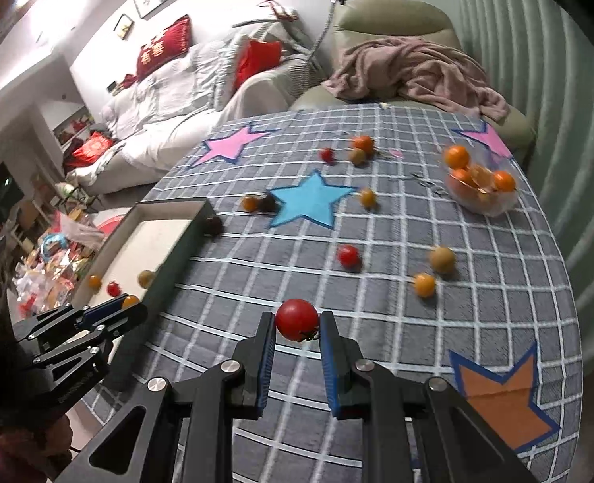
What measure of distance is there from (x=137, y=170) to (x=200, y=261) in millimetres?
1651

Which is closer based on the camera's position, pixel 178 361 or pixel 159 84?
pixel 178 361

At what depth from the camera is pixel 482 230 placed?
23.1cm

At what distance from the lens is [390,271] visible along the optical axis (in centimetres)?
22.7

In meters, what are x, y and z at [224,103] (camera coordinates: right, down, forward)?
(-0.378, -0.733, 1.104)

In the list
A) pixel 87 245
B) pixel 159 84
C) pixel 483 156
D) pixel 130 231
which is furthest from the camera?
pixel 159 84

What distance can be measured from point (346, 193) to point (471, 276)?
191 mm

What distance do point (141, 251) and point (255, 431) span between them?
0.326 m

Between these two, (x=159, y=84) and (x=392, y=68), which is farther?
(x=159, y=84)

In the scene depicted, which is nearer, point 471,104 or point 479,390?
point 479,390

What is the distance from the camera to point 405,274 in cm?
22.1

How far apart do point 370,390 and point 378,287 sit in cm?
16.8

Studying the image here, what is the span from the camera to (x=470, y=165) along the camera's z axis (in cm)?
25.6

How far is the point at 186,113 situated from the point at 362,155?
1.755m

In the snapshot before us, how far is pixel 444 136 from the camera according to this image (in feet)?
1.263

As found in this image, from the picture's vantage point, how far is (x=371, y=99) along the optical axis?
2.642ft

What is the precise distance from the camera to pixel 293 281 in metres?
0.247

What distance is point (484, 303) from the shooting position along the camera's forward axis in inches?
7.01

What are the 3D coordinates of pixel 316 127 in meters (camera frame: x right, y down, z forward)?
(0.042, -0.250, 0.496)

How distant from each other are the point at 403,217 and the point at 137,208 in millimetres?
461

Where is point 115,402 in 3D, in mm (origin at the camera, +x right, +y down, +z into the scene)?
(-215, 183, 178)

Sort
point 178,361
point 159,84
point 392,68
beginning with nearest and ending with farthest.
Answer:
point 178,361, point 392,68, point 159,84

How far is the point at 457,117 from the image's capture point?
0.436m
